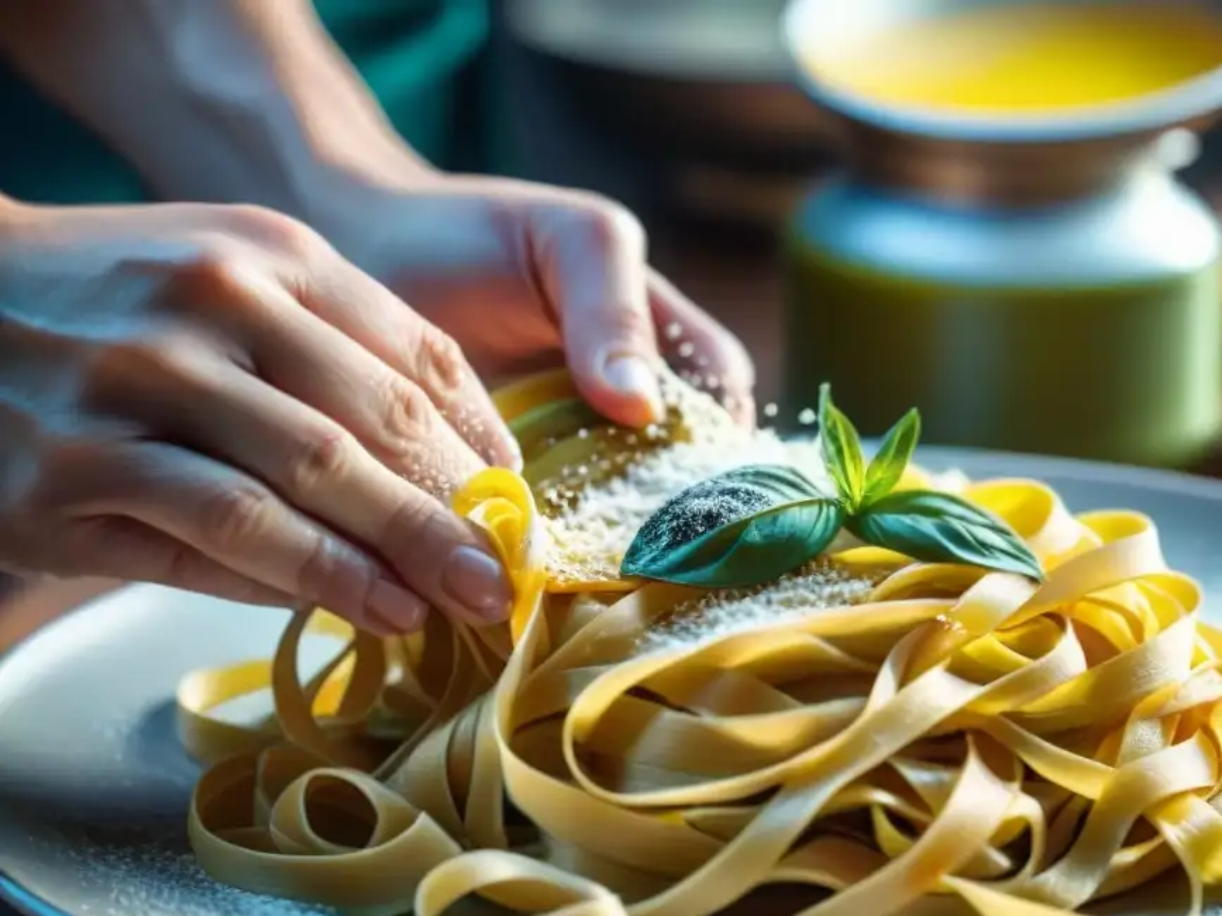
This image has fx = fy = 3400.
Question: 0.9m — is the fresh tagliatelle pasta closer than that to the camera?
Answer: Yes.

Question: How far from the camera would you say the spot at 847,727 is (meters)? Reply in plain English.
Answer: About 0.612m from the camera.

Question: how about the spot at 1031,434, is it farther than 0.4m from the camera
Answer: Yes.

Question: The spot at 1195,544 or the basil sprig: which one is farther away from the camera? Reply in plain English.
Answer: The spot at 1195,544 is more distant.

